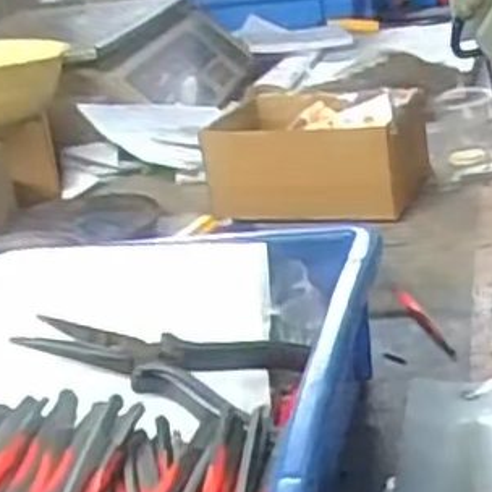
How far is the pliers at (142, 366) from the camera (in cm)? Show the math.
Opposite edges: (11, 340), (304, 370)
True size across the view ≈ 14.0 cm
Size in the image = √((304 - 11)² + (370 - 340)²) = 295 px
Focal length ≈ 1020 px
Depth = focal length · true size / size in the image = 1020 · 14.0 / 295 = 48.4 cm
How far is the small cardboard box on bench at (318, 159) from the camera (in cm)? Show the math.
Opposite edges: (202, 161), (428, 154)
True size across the view ≈ 17.3 cm
Size in the image = √((428 - 202)² + (161 - 154)²) = 226 px
Depth = focal length · true size / size in the image = 1020 · 17.3 / 226 = 78.1 cm
